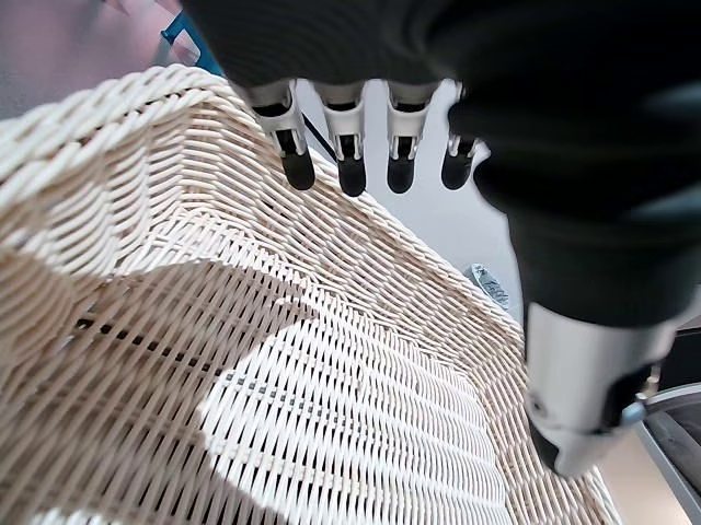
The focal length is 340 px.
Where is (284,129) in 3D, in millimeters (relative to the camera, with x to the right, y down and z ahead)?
(-24, -49, 111)

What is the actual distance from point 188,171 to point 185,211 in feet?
0.071

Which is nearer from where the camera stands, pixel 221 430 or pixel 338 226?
pixel 221 430

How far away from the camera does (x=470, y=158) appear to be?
13.9cm

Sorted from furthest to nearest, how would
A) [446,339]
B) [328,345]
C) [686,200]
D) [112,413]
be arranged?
1. [446,339]
2. [328,345]
3. [112,413]
4. [686,200]

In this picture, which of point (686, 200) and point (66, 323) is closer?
point (686, 200)

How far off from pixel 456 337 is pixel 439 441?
8.6cm

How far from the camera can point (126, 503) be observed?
107mm

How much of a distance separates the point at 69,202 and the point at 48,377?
0.189 ft

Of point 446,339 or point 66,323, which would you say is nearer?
point 66,323

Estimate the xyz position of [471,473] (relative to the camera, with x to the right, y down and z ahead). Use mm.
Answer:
(75, 127, 228)

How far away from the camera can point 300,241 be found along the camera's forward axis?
0.220 metres

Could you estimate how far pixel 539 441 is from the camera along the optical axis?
0.270ft

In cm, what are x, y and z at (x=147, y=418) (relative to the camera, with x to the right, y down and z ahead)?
(-7.6, 4.9, 12.5)

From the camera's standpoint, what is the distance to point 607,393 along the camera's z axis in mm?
63

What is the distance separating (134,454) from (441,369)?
0.216 metres

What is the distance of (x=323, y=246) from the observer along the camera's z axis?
22.5 centimetres

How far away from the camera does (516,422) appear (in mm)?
269

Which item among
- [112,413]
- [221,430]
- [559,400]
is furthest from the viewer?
[221,430]

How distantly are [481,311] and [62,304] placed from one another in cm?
25.3

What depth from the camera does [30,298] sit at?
10.1 cm

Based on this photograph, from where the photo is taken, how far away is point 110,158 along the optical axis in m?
0.118

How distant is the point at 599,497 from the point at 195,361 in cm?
25.7
